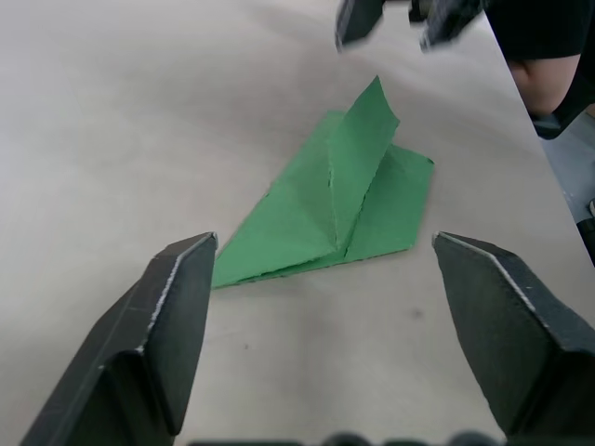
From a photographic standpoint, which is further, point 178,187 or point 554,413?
point 178,187

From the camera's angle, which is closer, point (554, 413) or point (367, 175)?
point (554, 413)

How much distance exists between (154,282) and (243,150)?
123 mm

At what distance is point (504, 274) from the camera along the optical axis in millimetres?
71

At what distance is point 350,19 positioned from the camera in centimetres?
20.3

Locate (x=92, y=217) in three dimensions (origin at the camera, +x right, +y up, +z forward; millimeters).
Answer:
(-79, 2, 139)

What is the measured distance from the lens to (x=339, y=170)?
17.4cm

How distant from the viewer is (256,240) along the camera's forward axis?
15.3 centimetres

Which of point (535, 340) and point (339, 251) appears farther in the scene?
point (339, 251)

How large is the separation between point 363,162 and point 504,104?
0.198 metres

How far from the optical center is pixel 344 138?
0.599 ft

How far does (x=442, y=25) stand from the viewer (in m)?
0.194

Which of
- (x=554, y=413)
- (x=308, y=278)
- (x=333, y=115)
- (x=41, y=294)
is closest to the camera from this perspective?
(x=554, y=413)

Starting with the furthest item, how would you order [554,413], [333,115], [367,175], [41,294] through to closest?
1. [333,115]
2. [367,175]
3. [41,294]
4. [554,413]

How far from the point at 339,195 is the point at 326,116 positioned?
0.073 m

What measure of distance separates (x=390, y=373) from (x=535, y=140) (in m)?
0.239

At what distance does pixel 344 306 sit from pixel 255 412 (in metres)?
0.052

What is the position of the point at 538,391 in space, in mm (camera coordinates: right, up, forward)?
(41, -29, 61)

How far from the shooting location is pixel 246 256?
0.147 metres

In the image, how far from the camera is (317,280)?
148 millimetres

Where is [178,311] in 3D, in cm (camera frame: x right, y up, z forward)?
(-2.3, -1.7, 7.0)

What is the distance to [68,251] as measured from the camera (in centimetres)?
12.9

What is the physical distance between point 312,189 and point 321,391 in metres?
0.091
